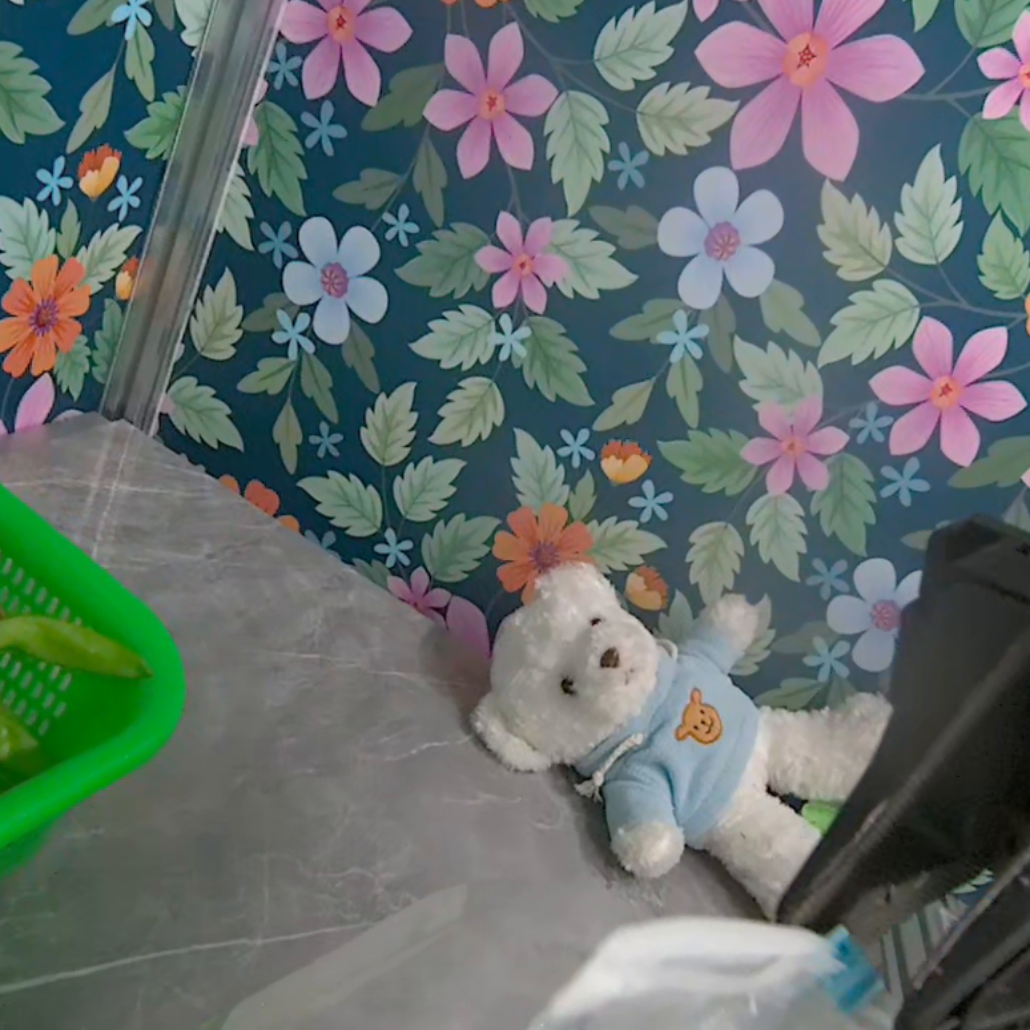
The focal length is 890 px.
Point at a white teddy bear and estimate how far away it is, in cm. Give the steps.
Location: (608, 701)
Endpoints: (506, 621), (770, 788)
Span in the image = √((770 - 506)² + (788 - 621)²) = 312 px
Actual span ≈ 22.0 cm
Distance = focal length · actual span / span in the image = 890 · 22.0 / 312 = 62.8 cm
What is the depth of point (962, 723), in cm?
16.9
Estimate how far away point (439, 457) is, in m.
0.75
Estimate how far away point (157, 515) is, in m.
0.64
